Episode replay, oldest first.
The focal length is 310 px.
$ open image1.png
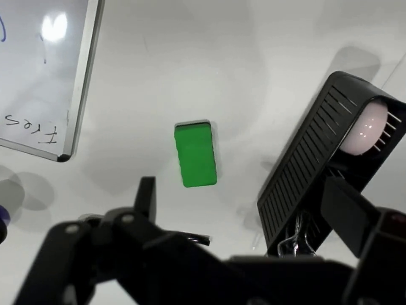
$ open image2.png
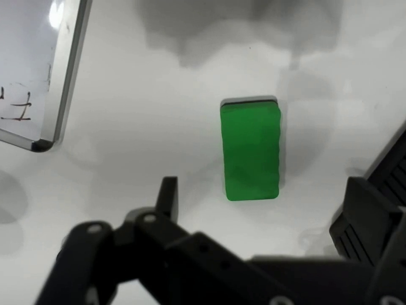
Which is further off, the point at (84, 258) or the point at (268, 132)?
The point at (268, 132)
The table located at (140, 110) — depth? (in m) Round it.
0.30 meters
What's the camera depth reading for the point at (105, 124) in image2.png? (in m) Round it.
0.31 meters
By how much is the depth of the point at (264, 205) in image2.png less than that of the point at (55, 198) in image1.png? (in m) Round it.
0.17 meters
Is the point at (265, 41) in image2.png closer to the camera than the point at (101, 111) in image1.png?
Yes
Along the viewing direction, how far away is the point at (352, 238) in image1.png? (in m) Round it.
0.14 meters
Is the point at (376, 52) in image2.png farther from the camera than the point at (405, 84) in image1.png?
No
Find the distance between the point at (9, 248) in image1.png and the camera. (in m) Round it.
0.59 meters
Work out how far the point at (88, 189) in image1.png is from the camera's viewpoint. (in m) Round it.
0.52 meters
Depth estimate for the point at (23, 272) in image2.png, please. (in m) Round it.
0.42 meters
